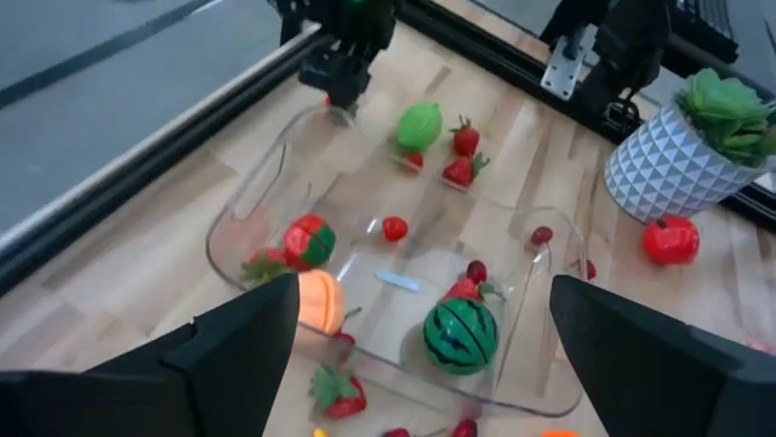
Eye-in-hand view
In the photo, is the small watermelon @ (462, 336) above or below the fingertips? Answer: below
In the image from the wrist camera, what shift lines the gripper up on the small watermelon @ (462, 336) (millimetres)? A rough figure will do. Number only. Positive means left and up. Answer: -43, -125
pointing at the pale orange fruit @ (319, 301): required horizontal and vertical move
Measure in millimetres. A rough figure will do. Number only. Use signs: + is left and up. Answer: +64, -99
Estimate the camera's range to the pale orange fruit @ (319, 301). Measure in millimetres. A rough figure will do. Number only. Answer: 292
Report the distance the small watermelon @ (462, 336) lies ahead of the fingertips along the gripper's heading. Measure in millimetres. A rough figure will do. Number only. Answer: 151
